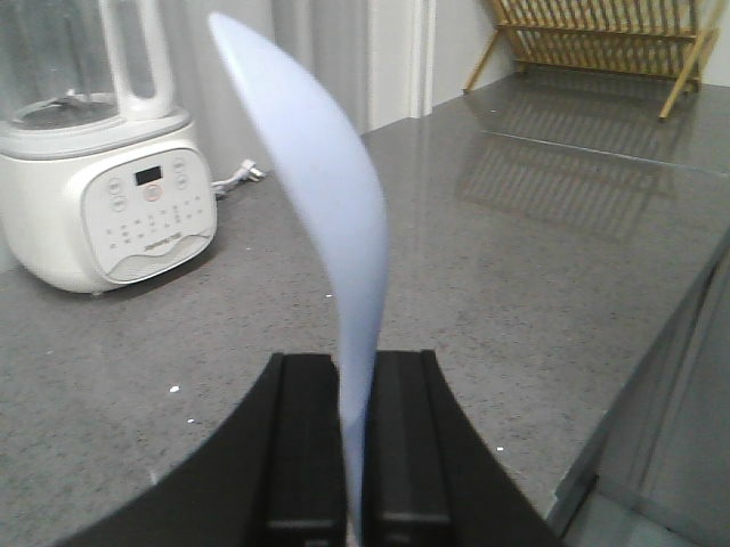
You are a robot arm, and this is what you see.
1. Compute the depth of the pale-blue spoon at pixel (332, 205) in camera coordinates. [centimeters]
9.5 cm
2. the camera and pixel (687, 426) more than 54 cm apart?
yes
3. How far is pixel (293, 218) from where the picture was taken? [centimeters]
77.6 cm
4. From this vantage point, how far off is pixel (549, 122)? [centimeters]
110.2 cm
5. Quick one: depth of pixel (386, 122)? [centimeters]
113.3 cm
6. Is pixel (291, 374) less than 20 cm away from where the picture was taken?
yes
